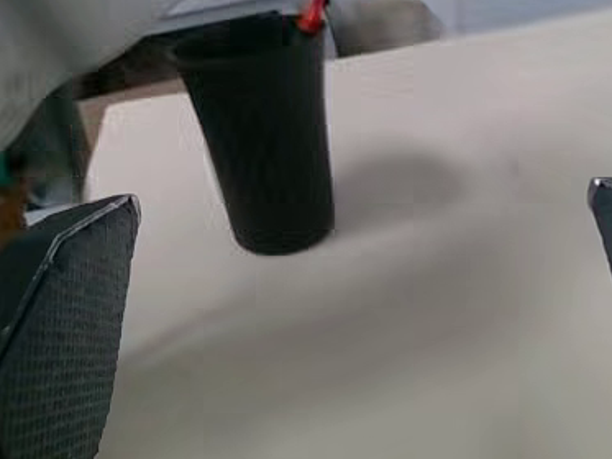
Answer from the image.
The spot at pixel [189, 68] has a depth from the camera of 11.4 inches.
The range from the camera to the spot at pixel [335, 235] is 14.1 inches.
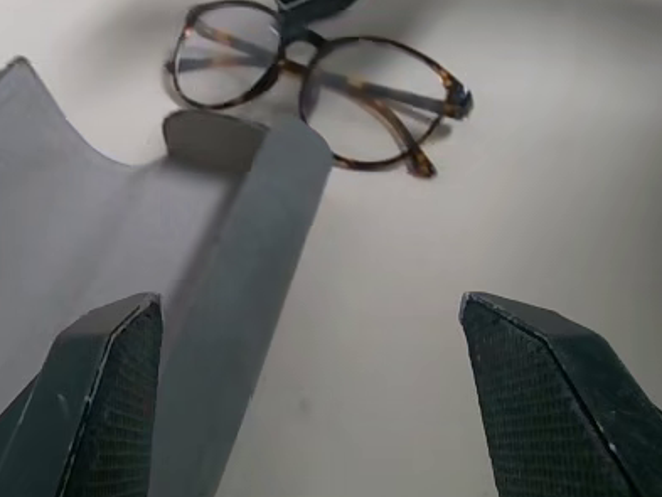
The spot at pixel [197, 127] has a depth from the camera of 8.3 inches.
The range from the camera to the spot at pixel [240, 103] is 10.0 inches.
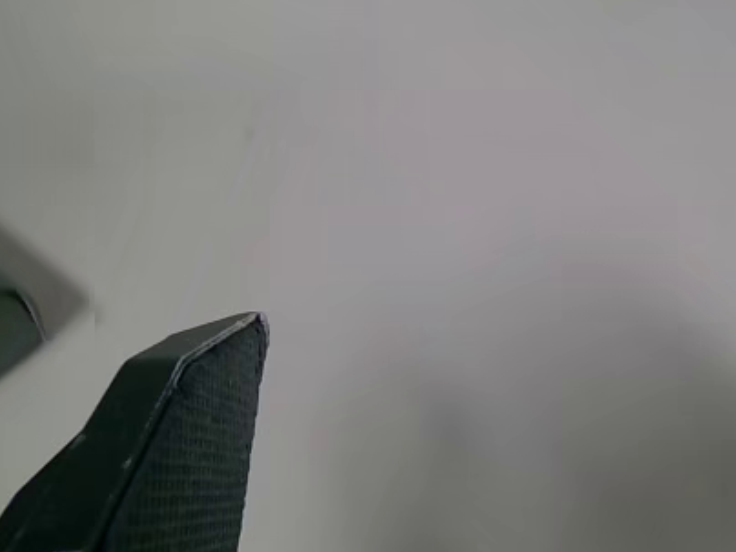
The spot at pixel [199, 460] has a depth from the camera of 3.0 inches.
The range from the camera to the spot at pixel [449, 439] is 6.1 inches.
